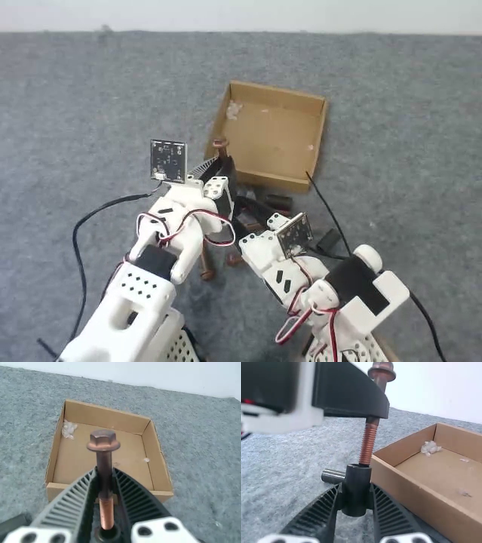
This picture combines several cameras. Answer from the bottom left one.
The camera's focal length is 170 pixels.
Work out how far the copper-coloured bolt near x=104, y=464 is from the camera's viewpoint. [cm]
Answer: It's roughly 11.4 cm from the lens.
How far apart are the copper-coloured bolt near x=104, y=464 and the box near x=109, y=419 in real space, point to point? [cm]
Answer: Straight line: 21.1 cm.
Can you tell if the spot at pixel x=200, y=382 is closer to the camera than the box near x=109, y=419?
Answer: No.
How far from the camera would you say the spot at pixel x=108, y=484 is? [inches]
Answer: It's about 4.9 in away.
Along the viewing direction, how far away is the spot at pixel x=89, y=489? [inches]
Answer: About 4.1 in.
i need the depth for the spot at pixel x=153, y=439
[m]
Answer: Somewhere near 0.302 m.
